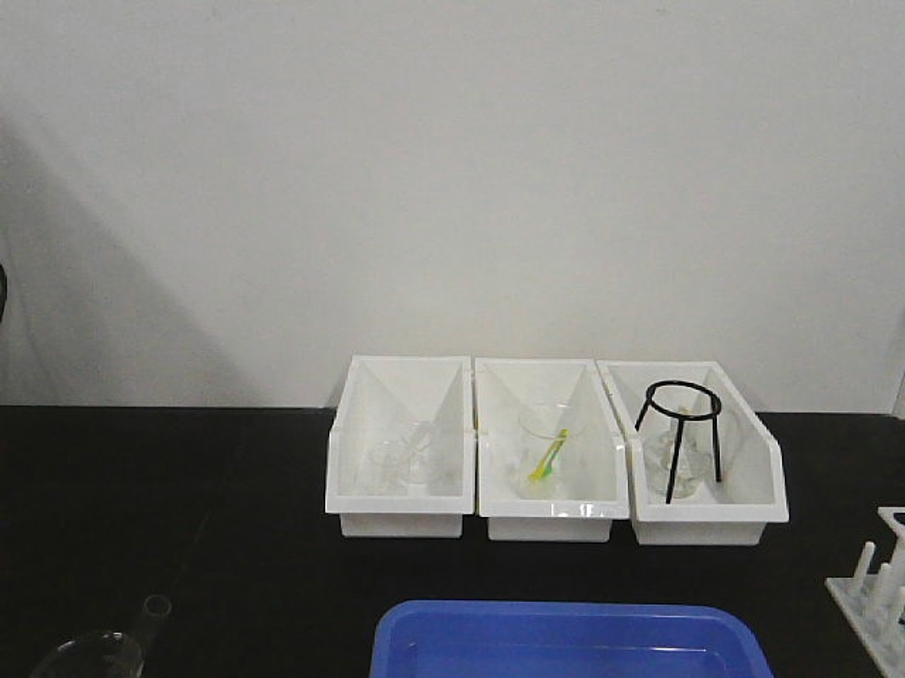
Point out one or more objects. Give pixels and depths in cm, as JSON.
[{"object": "small beaker in middle bin", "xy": [539, 424], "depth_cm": 90.5}, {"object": "black wire tripod stand", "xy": [648, 404], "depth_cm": 89.4}, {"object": "green plastic spatula", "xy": [546, 466], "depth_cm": 83.3}]
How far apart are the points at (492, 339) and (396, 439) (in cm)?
18.9
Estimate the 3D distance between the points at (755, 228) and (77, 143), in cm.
85.7
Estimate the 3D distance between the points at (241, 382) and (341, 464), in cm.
32.0
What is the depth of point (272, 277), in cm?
92.0
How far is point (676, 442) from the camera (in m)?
0.814
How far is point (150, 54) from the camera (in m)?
0.815
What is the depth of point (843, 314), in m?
0.933
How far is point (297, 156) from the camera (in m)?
0.857
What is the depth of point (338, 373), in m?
0.979
